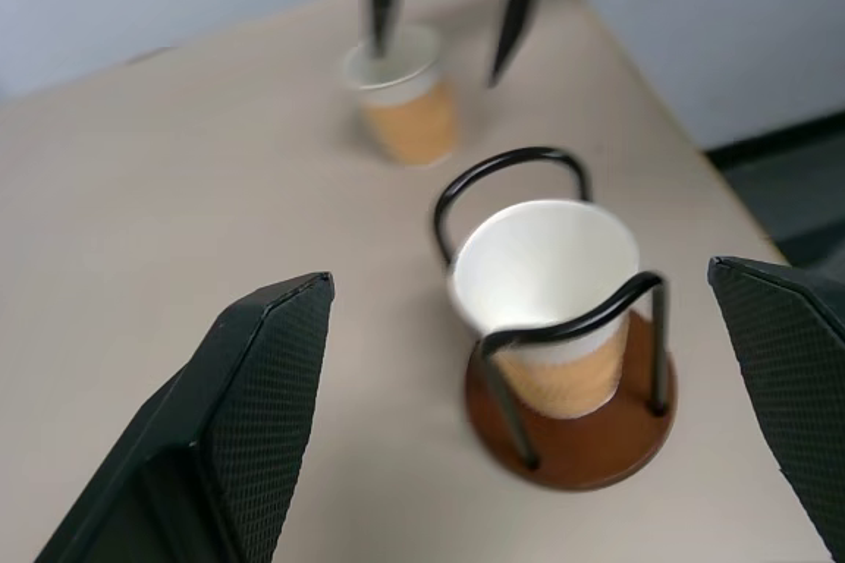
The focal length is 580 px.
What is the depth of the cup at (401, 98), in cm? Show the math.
Physical size ~ 6.1 cm
Edges: (360, 108), (449, 87)
Size in the image = sqrt((449 - 360)**2 + (108 - 87)**2) = 91 px
Distance from the camera = focal length * physical size / size in the image = 580 * 6.1 / 91 = 38.9 cm
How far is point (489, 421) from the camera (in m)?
0.28
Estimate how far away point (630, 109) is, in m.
0.40
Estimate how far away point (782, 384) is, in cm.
8.3
